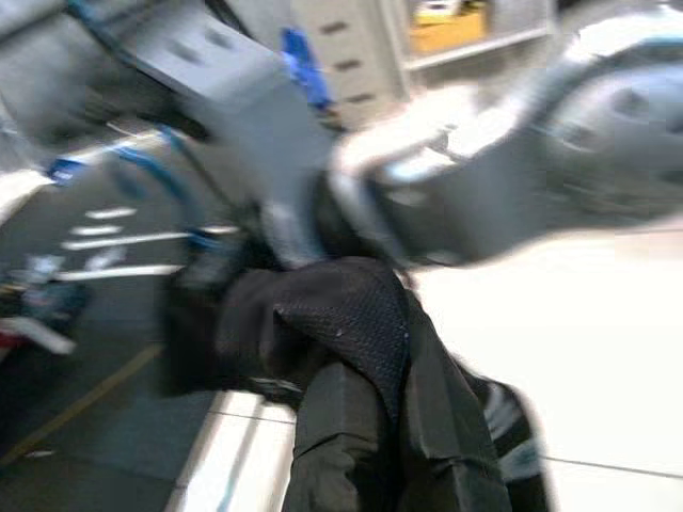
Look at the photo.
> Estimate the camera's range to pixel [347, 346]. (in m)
0.070 metres
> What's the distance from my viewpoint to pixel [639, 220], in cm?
13.9 centimetres
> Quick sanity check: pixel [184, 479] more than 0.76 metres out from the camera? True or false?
True
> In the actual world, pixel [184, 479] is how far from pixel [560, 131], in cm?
111.4 centimetres
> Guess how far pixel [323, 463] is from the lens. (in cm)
5.9 centimetres
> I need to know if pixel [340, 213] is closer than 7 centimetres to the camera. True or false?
False
